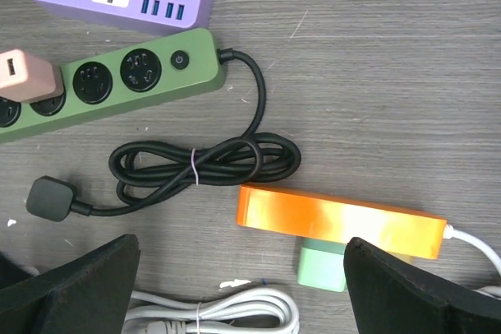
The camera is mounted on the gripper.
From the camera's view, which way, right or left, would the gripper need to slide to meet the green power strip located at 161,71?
Left

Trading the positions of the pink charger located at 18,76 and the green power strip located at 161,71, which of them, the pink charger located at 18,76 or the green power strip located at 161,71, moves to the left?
The green power strip

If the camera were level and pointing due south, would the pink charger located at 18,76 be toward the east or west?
East

